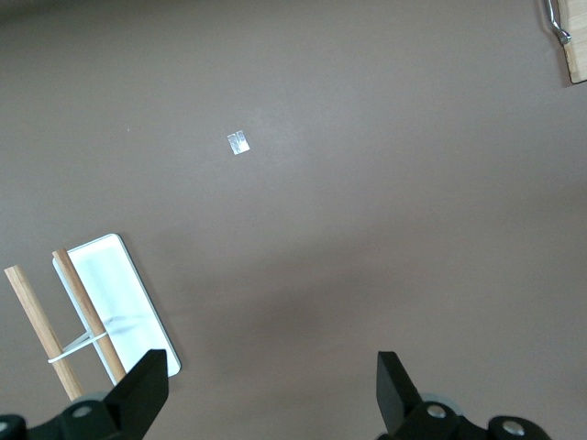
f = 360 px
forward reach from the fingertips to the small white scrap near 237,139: 378 mm
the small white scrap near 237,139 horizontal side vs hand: left
